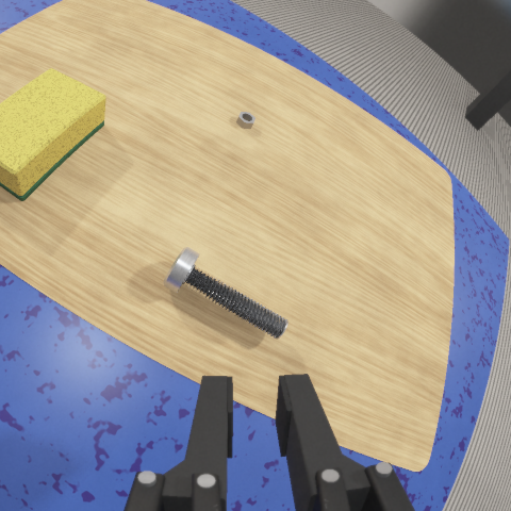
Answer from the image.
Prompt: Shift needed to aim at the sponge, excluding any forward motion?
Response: 151 millimetres left; 121 millimetres up.

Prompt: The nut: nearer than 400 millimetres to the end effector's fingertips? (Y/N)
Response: Y.

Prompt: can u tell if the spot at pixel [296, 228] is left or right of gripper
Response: Right.

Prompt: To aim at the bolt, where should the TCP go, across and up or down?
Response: 14 millimetres left; 8 millimetres up.

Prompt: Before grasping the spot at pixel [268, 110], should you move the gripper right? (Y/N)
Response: Y.

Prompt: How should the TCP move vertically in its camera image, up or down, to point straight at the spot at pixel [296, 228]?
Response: Up.

